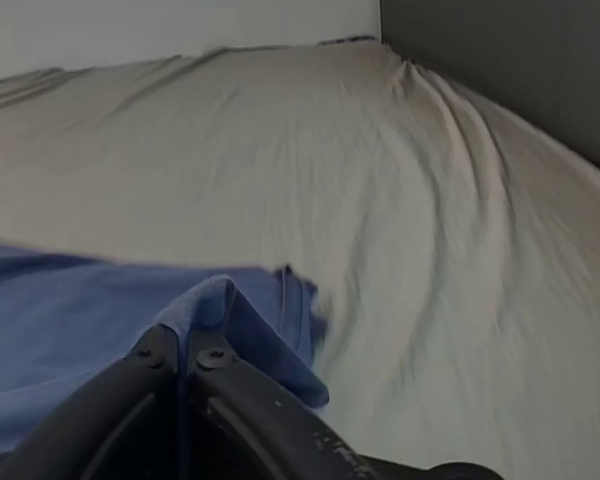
Estimate the camera's range to the spot at x=17, y=324.
(a) 642 millimeters (b) 134 millimeters (c) 294 millimeters
c

Less than 700 millimeters between the lens and the spot at x=444, y=76?
(a) Yes (b) No
b

Is the distance from the camera to the spot at x=304, y=234 greater than the distance to the spot at x=503, y=17?
(a) Yes (b) No
b

From the camera's point of view, which is nearer: the spot at x=259, y=206 or the spot at x=64, y=56?
(a) the spot at x=64, y=56 (b) the spot at x=259, y=206
b

Give the depth of the spot at x=31, y=3 relative to the camera.
(a) 1528 millimeters (b) 449 millimeters (c) 244 millimeters (d) 829 millimeters
d

how far the spot at x=259, y=206 from the spot at x=31, y=3
(a) 1024 millimeters (b) 405 millimeters (c) 644 millimeters
a

